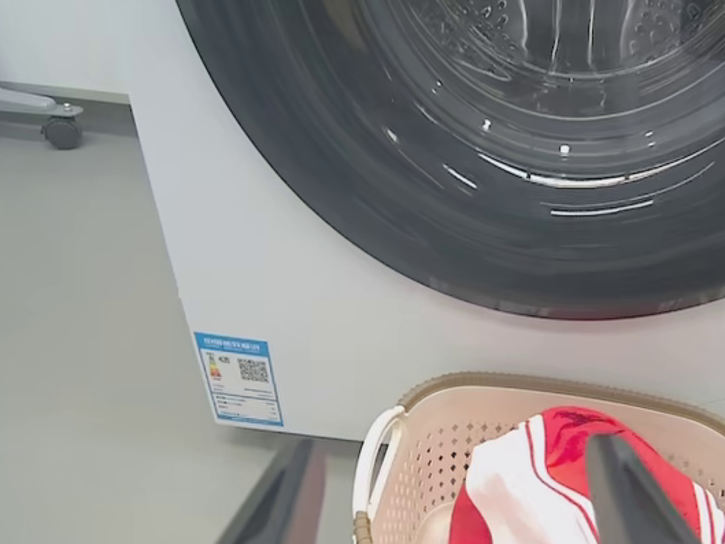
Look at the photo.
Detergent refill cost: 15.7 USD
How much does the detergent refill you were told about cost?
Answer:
15.7 USD
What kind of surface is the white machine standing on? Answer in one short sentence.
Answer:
It is standing on a smooth grey floor.
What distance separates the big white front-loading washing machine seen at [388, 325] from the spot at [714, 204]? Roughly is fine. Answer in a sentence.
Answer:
I get 26 centimetres.
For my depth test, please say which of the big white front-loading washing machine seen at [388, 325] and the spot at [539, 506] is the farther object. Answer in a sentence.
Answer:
The big white front-loading washing machine seen at [388, 325] is deeper.
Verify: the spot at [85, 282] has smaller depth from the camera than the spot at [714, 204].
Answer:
No
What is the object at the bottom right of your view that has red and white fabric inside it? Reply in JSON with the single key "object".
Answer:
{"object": "laundry basket"}
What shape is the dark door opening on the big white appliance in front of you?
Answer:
Round
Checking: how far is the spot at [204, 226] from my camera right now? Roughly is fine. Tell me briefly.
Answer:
About 54 centimetres.
